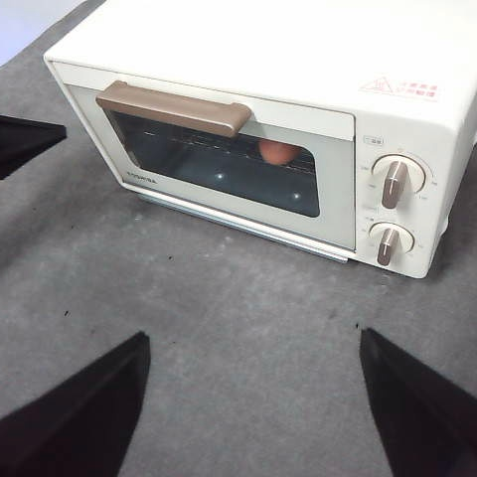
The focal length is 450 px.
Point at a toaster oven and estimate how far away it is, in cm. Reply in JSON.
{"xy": [311, 126], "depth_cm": 32.1}
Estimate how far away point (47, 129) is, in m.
0.423
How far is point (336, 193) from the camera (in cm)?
37.1
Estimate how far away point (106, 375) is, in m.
0.095
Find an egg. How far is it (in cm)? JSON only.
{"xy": [276, 153], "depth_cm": 40.3}
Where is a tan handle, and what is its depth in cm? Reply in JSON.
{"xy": [217, 118], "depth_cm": 32.9}
